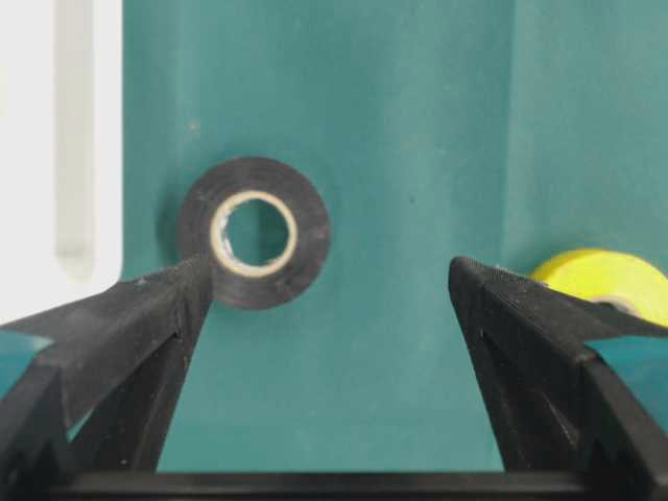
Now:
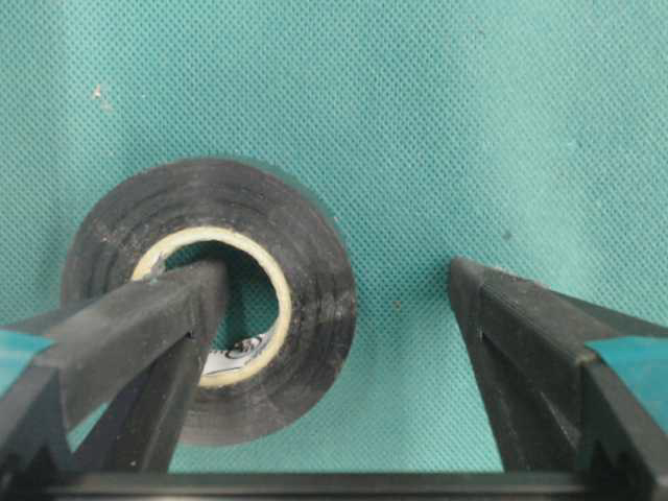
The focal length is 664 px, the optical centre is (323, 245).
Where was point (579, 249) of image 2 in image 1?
[451, 207]
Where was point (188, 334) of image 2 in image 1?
on the gripper
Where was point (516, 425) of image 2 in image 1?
on the gripper
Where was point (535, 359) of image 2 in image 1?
on the gripper
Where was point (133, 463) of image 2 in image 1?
on the gripper
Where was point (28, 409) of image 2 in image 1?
on the gripper
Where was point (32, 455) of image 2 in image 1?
on the gripper
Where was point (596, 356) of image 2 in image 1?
on the gripper
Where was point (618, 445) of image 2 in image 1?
on the gripper
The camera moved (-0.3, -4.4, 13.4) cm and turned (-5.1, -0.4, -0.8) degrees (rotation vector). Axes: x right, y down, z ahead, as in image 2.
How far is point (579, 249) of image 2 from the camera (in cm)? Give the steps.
In image 1: (451, 207)
Lens distortion: small
With the camera's turn undone = (451, 207) rotated by (5.1, 0.4, 0.8) degrees = (458, 149)
Parallax in x = 458 - 579 = -121 px
Pixels from centre = 458 - 323 = 135 px
Depth = (focal length · move right - pixels from centre · move ahead) / parallax = (664 · (-0.3) - 135 · 13.4) / (-121) = (-199.2 - 1809) / (-121) = -2008.2 / (-121) = 16.6 cm
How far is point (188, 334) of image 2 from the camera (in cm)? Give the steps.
In image 1: it moves with the camera, so can't triangulate
Estimated depth ≈ 14.2 cm
